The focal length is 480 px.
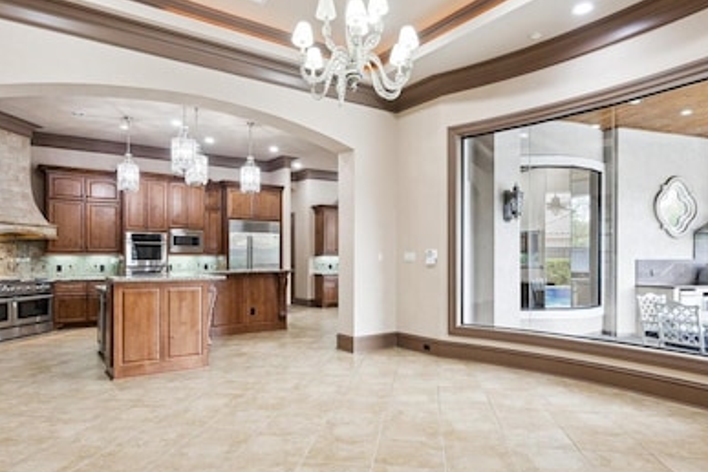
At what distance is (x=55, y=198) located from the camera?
8270mm

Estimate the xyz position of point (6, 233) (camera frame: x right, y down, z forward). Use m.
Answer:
(-5.19, -0.01, 7.09)

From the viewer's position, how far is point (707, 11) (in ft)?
12.6

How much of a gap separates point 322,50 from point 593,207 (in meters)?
4.13

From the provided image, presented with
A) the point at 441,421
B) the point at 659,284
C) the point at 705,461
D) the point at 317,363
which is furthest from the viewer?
the point at 659,284

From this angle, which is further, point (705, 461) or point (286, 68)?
point (286, 68)

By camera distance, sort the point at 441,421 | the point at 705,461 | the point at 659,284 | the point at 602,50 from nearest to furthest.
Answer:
the point at 705,461 → the point at 441,421 → the point at 602,50 → the point at 659,284

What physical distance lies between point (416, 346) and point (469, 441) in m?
2.93

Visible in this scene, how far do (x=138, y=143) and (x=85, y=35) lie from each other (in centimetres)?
537

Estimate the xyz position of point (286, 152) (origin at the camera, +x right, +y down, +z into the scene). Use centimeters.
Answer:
(-143, -170, 1019)

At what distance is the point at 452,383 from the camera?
446 centimetres

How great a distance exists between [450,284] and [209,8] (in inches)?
150

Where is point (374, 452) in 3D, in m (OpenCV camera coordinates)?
(0.12, 1.34, 2.83)

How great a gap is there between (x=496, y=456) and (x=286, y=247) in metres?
7.99

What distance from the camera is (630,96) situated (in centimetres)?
439

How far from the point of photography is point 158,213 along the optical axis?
9199 mm

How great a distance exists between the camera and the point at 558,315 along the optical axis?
19.2ft

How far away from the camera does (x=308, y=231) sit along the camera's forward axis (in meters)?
11.9

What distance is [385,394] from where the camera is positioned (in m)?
4.10

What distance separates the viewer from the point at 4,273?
772cm

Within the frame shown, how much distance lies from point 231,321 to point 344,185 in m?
3.11

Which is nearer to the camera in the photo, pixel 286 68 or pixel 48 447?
pixel 48 447
